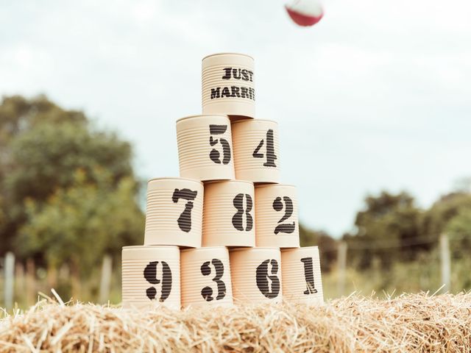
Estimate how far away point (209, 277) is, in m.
3.518
